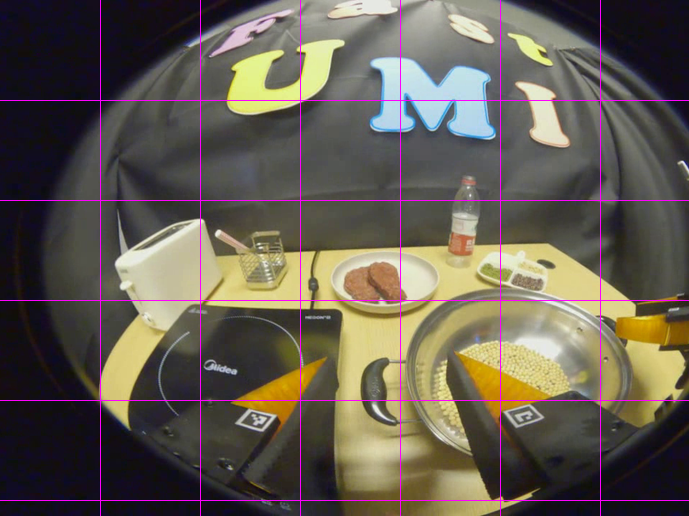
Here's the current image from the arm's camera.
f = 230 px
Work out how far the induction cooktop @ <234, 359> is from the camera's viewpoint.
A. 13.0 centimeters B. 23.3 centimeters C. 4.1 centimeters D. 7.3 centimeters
B. 23.3 centimeters
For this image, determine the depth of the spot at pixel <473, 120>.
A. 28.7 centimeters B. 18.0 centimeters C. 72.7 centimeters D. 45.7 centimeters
D. 45.7 centimeters
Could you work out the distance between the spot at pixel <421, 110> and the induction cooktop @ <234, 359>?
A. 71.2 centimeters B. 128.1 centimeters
A. 71.2 centimeters
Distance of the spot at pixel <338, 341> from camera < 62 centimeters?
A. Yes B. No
A. Yes
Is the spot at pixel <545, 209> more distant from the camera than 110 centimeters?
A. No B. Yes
A. No
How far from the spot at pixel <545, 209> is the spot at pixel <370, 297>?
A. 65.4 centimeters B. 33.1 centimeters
A. 65.4 centimeters
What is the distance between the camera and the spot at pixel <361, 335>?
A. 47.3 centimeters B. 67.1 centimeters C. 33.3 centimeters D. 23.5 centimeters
C. 33.3 centimeters
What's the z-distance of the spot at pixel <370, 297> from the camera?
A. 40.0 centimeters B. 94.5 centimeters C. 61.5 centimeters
A. 40.0 centimeters
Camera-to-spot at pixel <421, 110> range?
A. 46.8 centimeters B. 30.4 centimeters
A. 46.8 centimeters
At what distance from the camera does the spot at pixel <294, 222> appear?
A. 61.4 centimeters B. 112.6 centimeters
A. 61.4 centimeters
